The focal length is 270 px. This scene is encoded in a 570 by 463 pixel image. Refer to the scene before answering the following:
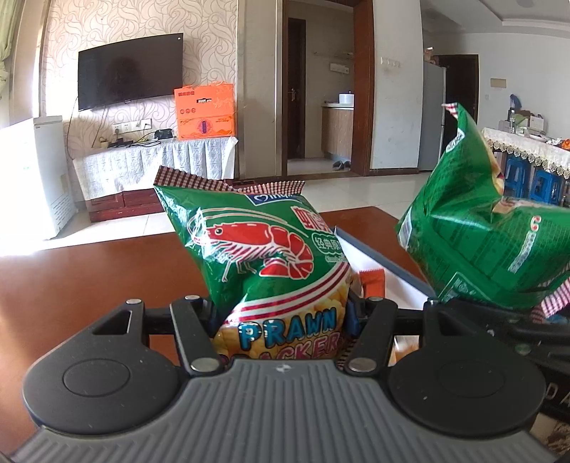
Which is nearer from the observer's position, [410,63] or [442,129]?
[410,63]

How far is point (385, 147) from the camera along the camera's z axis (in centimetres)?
279.8

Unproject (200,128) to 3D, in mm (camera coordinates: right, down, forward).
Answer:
(-588, -652, 1711)

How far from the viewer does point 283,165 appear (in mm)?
2430

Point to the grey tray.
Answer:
(392, 265)

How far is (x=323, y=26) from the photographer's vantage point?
10.293 feet

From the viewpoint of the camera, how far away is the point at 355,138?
2.82m

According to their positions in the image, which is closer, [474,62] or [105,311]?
[105,311]

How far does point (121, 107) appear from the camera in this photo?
70.57 inches

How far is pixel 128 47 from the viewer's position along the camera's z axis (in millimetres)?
1536

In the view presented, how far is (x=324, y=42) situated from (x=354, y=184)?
238.9 cm

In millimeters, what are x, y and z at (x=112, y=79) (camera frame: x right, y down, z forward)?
(-1401, -1160, 1600)

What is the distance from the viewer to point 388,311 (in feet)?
0.30

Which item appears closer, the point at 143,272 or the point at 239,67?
the point at 143,272

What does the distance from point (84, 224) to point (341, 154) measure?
3.03 meters

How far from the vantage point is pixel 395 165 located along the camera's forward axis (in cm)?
293.6

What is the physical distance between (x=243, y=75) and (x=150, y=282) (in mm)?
2130

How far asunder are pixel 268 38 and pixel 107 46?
140.4 cm
